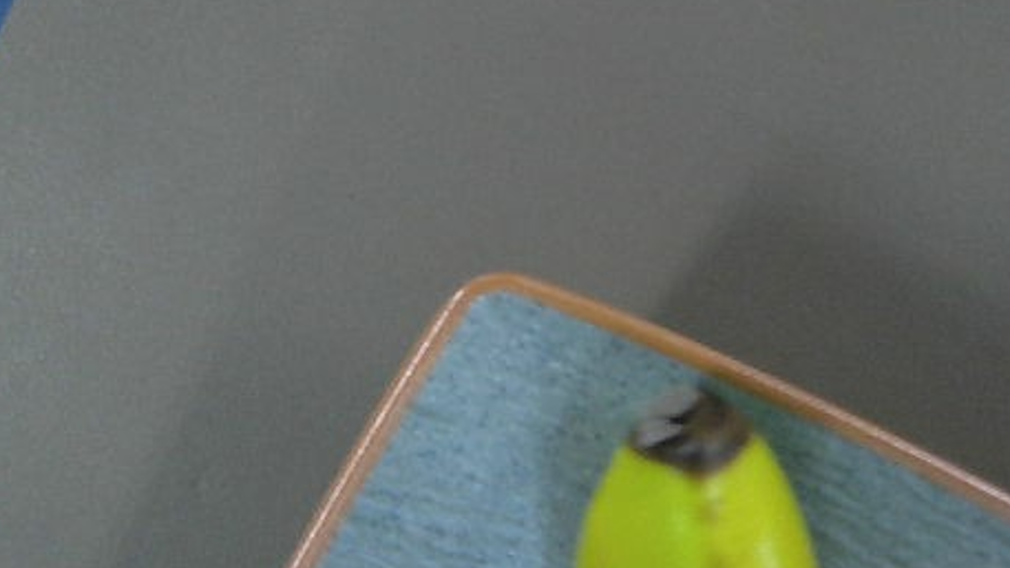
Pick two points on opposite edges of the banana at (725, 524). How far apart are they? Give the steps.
Real size ≈ 3.4 cm
Endpoints: (584, 524), (803, 524)
Size in the image = 803 − 584 = 219 px
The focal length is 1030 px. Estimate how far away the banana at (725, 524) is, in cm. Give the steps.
Depth = focal length × real size / size in the image = 1030 × 3.4 / 219 = 16.0 cm
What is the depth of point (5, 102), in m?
0.245
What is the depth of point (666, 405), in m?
0.167
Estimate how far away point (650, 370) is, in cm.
17.0
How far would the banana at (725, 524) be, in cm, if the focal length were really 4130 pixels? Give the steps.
Depth = focal length × real size / size in the image = 4130 × 3.4 / 219 = 64.1 cm
